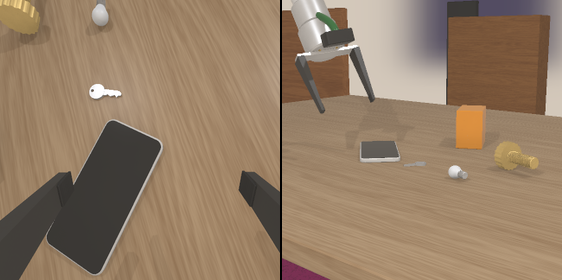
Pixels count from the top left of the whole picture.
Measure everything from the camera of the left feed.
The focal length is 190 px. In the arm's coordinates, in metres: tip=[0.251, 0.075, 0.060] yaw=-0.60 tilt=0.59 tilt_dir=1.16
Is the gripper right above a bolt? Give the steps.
Bolt: pixel (18, 15)
Going straight down, the gripper lands at: (167, 180)
Gap right in the image ~ -0.185 m
Gap up in the image ~ 0.208 m
Image right, in the arm's axes = (cos(yaw), sin(yaw)) = (cos(-0.60), sin(-0.60)) = (0.825, -0.565)
Image up, in the arm's axes = (-sin(yaw), cos(yaw)) = (0.565, 0.825)
Move = gap right * image right + gap up * image up = -0.185 * (0.825, -0.565) + 0.208 * (0.565, 0.825) = (-0.035, 0.276) m
New position = tip + move = (0.251, 0.075) + (-0.035, 0.276) = (0.216, 0.351) m
Length of the move = sqrt((-0.035)**2 + 0.276**2) = 0.278 m
Lined up (within 0.02 m)? 0.278 >= 0.02, so no
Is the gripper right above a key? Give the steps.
Key: pixel (102, 92)
Going straight down, the gripper lands at: (167, 180)
Gap right in the image ~ -0.076 m
Gap up in the image ~ 0.106 m
Image right, in the arm's axes = (cos(yaw), sin(yaw)) = (cos(-0.60), sin(-0.60)) = (0.825, -0.565)
Image up, in the arm's axes = (-sin(yaw), cos(yaw)) = (0.565, 0.825)
Move = gap right * image right + gap up * image up = -0.076 * (0.825, -0.565) + 0.106 * (0.565, 0.825) = (-0.003, 0.130) m
New position = tip + move = (0.251, 0.075) + (-0.003, 0.130) = (0.248, 0.205) m
Length of the move = sqrt((-0.003)**2 + 0.130**2) = 0.130 m
Lined up (within 0.02 m)? 0.130 >= 0.02, so no
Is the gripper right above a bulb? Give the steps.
Bulb: pixel (100, 13)
Going straight down, the gripper lands at: (167, 180)
Gap right in the image ~ -0.078 m
Gap up in the image ~ 0.207 m
Image right, in the arm's axes = (cos(yaw), sin(yaw)) = (cos(-0.60), sin(-0.60)) = (0.825, -0.565)
Image up, in the arm's axes = (-sin(yaw), cos(yaw)) = (0.565, 0.825)
Move = gap right * image right + gap up * image up = -0.078 * (0.825, -0.565) + 0.207 * (0.565, 0.825) = (0.053, 0.215) m
New position = tip + move = (0.251, 0.075) + (0.053, 0.215) = (0.304, 0.290) m
Length of the move = sqrt(0.053**2 + 0.215**2) = 0.221 m
Lined up (within 0.02 m)? 0.221 >= 0.02, so no
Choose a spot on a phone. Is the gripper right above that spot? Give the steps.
Phone: pixel (104, 196)
Going straight down, the gripper lands at: (167, 180)
Gap right in the image ~ -0.066 m
Gap up in the image ~ -0.016 m
Image right, in the arm's axes = (cos(yaw), sin(yaw)) = (cos(-0.60), sin(-0.60)) = (0.825, -0.565)
Image up, in the arm's axes = (-sin(yaw), cos(yaw)) = (0.565, 0.825)
Move = gap right * image right + gap up * image up = -0.066 * (0.825, -0.565) + (-0.016) * (0.565, 0.825) = (-0.063, 0.024) m
New position = tip + move = (0.251, 0.075) + (-0.063, 0.024) = (0.188, 0.099) m
Length of the move = sqrt((-0.063)**2 + 0.024**2) = 0.067 m
Lined up (within 0.02 m)? 0.067 >= 0.02, so no
